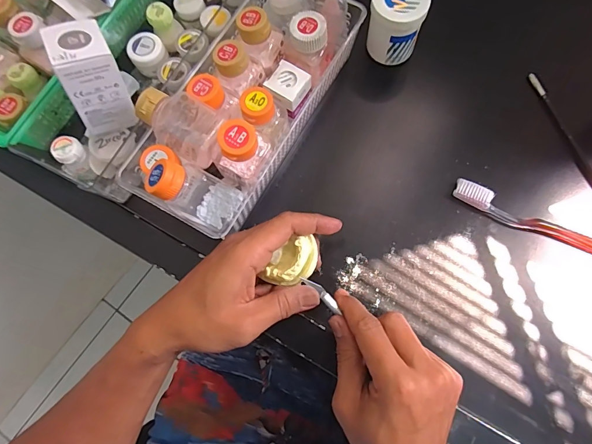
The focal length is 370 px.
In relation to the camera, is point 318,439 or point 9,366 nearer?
point 318,439

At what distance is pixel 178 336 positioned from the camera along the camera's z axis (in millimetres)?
281

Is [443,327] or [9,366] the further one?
[9,366]

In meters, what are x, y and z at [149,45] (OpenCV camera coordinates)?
(-0.153, -0.185, 0.399)

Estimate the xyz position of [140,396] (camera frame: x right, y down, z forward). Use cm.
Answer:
(-13.0, 14.6, 31.4)

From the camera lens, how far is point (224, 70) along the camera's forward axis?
0.34 m

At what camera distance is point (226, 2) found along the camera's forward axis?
39.4 cm

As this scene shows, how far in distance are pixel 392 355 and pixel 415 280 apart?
0.341ft

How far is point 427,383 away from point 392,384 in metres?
0.03

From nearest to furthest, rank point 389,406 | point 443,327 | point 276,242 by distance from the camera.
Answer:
point 389,406 < point 276,242 < point 443,327

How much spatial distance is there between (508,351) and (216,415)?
321mm

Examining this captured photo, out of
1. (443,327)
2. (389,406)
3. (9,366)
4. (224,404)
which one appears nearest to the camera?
(389,406)

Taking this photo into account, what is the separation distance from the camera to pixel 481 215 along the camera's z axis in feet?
1.18

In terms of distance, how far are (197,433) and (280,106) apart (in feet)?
1.21

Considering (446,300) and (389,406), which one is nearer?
(389,406)

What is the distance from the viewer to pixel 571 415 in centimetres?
30.3

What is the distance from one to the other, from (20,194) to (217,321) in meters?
0.57

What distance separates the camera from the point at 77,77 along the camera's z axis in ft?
1.01

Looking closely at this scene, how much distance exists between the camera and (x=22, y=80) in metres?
0.38

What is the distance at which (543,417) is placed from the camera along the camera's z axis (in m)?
0.31

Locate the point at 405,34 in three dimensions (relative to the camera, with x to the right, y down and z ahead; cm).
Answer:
(10.9, -18.6, 36.3)

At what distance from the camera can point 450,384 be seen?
26.7 cm

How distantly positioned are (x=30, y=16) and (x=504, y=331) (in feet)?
1.73
